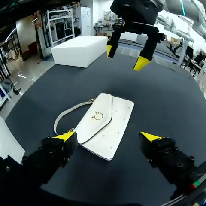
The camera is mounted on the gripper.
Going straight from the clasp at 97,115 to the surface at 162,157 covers 23.5 cm.
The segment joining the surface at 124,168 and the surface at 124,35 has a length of 168.7 cm.
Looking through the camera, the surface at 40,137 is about 27.1 cm away.
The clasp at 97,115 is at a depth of 27.6 cm.
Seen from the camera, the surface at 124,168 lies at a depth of 22.0 cm.
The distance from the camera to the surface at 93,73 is 51.5 cm.
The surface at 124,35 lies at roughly 120.4 cm from the camera.
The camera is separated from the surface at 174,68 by 64.2 cm.
